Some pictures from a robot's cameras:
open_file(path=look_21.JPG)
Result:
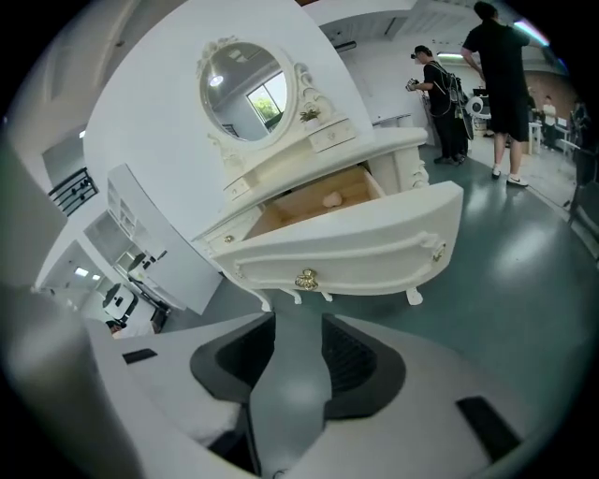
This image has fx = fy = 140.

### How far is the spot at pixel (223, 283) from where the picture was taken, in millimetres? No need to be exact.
roughly 1607 mm

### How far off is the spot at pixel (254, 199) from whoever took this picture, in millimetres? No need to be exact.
roughly 402 mm

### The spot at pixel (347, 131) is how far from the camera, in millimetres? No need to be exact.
roughly 443 mm

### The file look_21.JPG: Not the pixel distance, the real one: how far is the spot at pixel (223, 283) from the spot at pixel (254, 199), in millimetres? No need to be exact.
roughly 1601 mm

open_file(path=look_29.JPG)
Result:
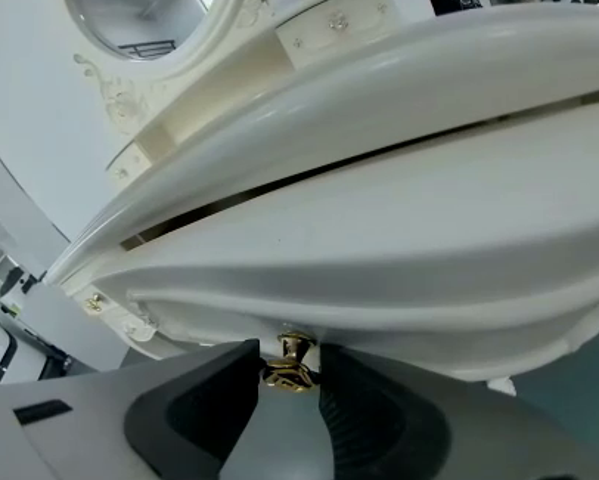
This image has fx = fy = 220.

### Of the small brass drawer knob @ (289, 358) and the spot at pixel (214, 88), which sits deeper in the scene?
the spot at pixel (214, 88)

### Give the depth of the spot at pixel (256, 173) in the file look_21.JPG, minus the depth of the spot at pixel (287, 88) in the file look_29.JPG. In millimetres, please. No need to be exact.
660 mm

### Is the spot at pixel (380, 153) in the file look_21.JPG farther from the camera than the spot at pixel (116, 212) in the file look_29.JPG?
yes

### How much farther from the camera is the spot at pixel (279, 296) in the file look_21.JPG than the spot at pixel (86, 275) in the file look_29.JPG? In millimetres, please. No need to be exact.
755 mm

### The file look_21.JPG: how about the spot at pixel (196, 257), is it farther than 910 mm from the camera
yes

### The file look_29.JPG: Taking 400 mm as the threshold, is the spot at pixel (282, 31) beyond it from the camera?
no

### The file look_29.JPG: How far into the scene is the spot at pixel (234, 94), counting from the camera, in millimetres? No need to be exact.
roughly 387 mm

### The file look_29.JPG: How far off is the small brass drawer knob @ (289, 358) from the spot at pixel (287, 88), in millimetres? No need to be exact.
roughly 107 mm

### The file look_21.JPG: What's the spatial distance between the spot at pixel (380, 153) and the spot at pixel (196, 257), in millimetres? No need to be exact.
roughly 1908 mm

